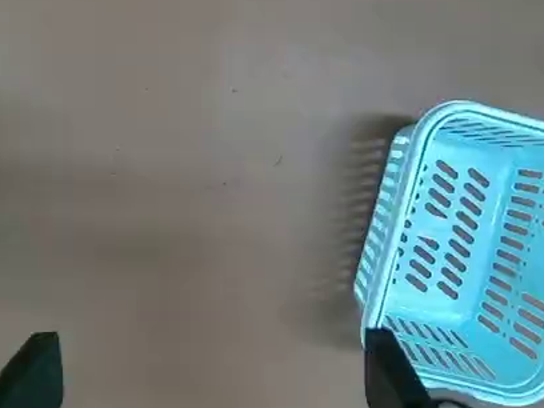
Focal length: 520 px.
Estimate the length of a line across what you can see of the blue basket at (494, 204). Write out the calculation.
Actual size: about 26.8 cm
Opposite edges: (444, 387), (517, 114)
Size in pixels = sqrt((517 - 444)^2 + (387 - 114)^2) = 283 px
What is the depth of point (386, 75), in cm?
63.1
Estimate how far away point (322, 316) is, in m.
0.643
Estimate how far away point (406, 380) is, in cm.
11.0
